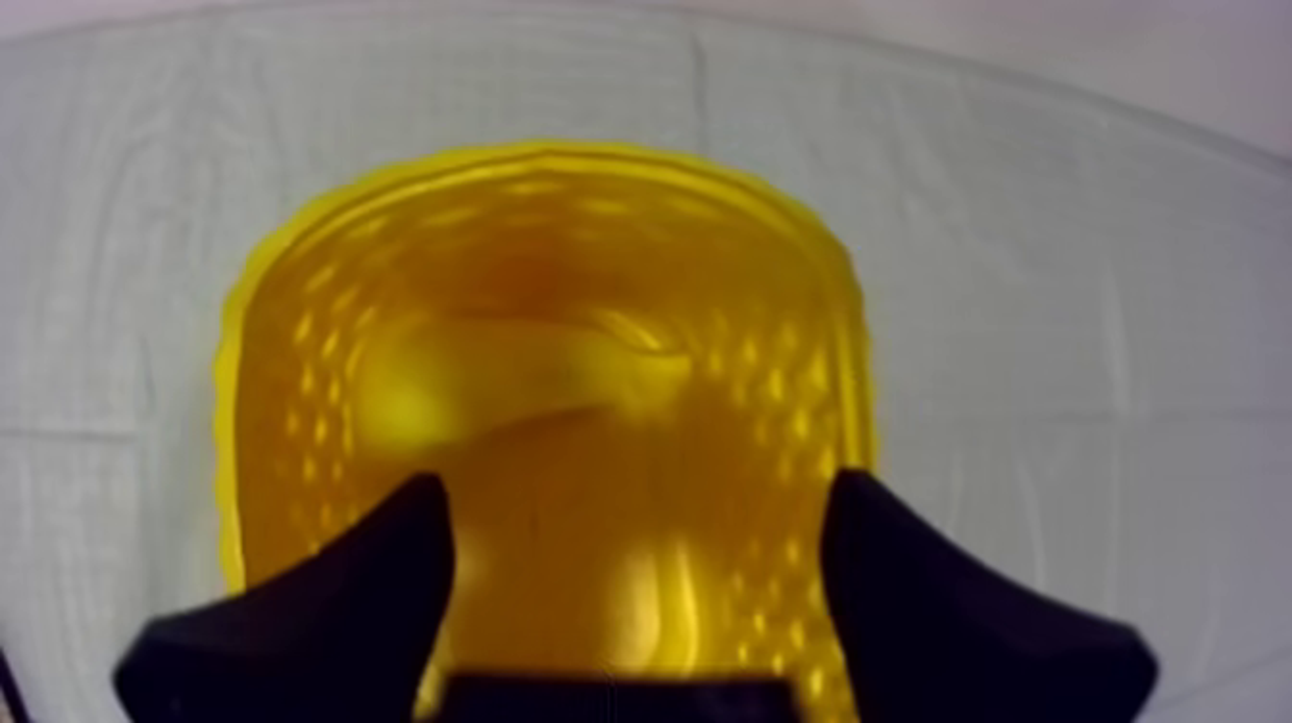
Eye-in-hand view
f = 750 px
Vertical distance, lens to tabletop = 29.1 cm.
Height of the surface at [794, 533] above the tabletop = 6.2 cm.
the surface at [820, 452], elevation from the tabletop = 7.6 cm.
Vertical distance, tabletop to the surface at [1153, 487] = 0.0 cm.
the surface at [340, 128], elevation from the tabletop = 0.0 cm.
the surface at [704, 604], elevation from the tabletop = 1.5 cm.
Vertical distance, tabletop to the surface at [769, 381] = 5.7 cm.
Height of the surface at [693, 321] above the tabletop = 3.3 cm.
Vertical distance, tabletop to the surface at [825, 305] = 9.2 cm.
